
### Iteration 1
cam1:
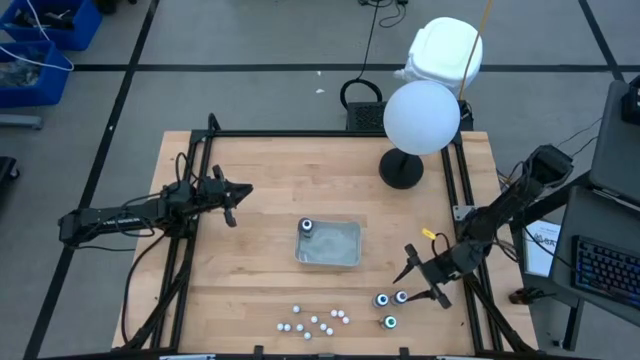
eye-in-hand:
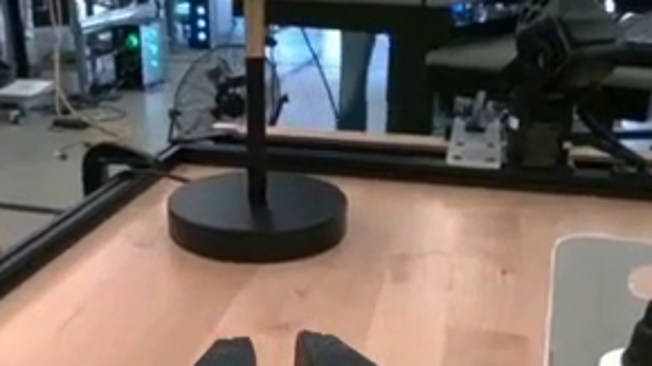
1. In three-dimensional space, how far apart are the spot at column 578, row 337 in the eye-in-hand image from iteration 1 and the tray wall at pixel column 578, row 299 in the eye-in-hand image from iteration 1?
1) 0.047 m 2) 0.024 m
2)
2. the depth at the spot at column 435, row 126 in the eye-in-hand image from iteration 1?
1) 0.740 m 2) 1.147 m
2)

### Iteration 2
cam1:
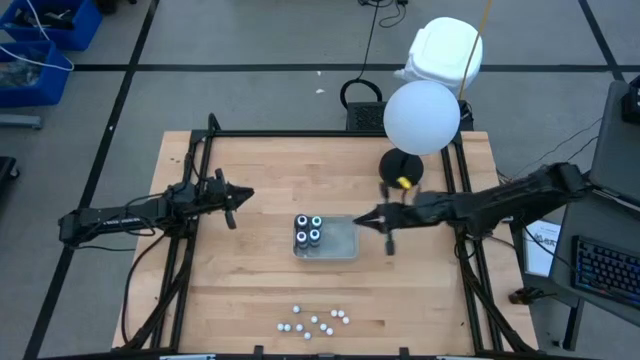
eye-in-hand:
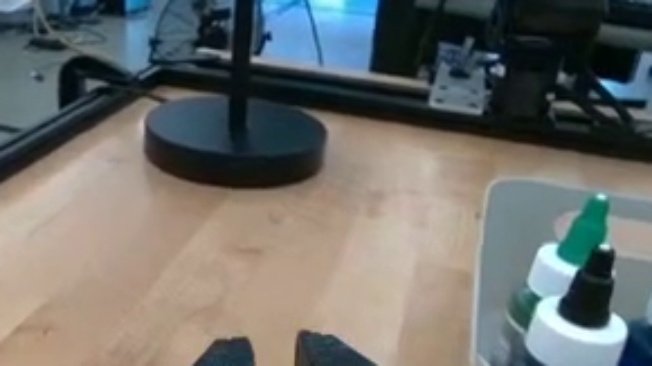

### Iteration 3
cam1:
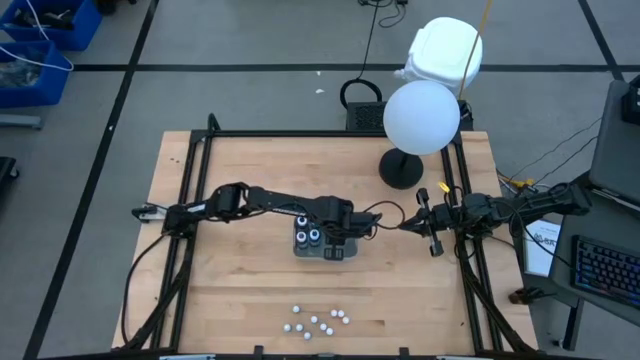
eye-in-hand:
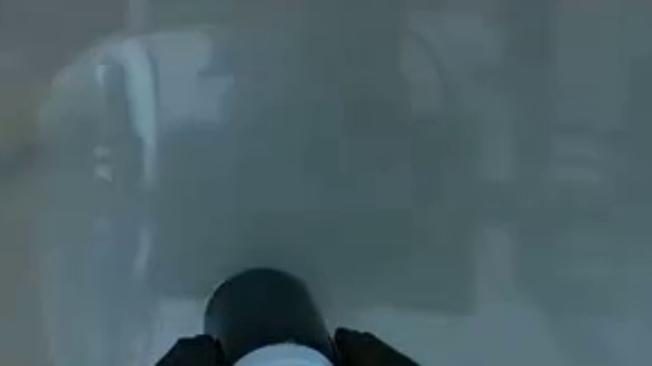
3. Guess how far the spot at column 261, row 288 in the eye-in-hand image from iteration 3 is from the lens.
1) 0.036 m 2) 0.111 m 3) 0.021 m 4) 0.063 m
2)
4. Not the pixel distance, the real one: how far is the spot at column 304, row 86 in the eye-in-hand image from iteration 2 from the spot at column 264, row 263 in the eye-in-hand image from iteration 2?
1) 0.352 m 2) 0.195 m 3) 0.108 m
1)
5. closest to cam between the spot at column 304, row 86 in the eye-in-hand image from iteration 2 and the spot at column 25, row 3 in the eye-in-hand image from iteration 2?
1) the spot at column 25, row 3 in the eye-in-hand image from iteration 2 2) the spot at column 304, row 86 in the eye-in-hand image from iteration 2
2)
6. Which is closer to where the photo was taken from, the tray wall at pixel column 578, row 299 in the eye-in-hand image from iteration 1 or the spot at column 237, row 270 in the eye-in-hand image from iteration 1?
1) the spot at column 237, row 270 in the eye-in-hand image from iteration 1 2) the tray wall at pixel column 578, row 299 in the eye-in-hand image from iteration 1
2)
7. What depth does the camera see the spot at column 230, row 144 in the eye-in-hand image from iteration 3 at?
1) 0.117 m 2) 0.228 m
1)
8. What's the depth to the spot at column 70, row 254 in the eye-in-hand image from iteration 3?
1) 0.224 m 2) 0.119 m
2)
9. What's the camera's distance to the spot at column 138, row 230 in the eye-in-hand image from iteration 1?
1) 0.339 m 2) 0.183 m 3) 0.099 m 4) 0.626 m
4)
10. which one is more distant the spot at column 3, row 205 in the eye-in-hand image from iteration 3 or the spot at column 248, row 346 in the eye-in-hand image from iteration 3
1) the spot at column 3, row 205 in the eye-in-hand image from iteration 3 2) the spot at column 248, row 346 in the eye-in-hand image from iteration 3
1)
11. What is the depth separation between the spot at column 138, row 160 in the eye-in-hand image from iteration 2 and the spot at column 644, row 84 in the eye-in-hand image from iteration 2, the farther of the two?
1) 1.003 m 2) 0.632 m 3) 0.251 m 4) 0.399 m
4)
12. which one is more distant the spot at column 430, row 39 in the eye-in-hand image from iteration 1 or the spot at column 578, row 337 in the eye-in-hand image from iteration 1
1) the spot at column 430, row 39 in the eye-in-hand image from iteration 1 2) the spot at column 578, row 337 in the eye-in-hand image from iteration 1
1)
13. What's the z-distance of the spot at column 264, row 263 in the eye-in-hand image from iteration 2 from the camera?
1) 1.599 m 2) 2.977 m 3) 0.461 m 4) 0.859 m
3)
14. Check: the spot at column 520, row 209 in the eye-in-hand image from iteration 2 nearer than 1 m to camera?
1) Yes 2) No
1)
